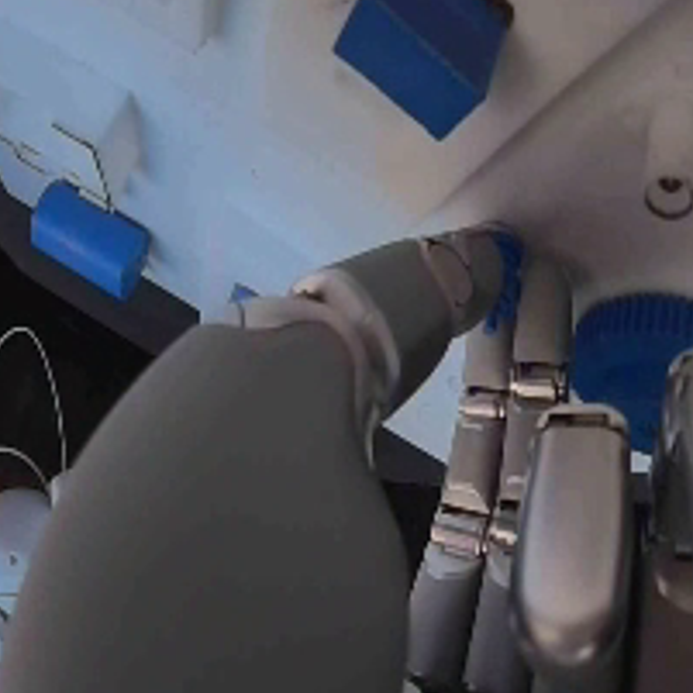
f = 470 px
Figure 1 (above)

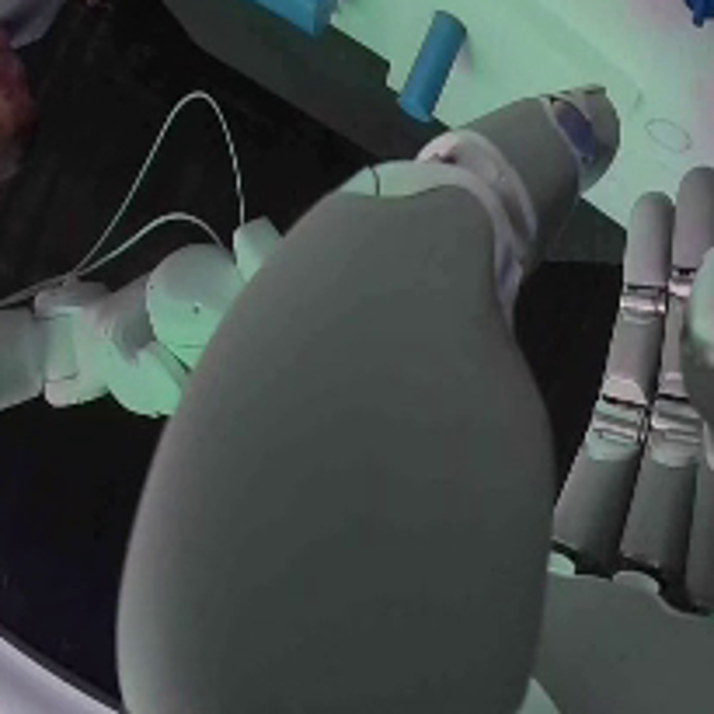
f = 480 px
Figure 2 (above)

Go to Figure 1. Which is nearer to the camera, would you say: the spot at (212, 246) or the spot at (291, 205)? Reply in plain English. Should be the spot at (291, 205).
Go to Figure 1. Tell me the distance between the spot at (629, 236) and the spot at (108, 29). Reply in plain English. They're about 15.0 cm apart.
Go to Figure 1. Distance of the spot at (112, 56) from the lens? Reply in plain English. 13.1 cm, roughly.
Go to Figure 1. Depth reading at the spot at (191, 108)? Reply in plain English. About 14.0 cm.
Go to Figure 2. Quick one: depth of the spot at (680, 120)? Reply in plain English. Roughly 15.9 cm.
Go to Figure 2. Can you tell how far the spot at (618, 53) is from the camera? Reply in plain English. Around 15.2 cm.
